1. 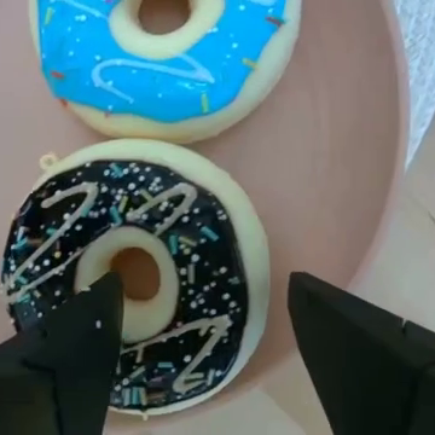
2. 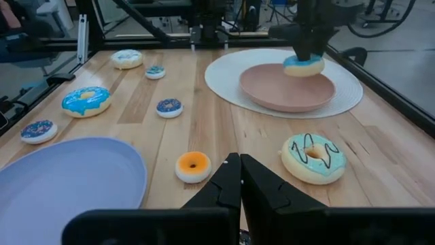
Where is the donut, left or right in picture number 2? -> right
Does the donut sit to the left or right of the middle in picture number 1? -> left
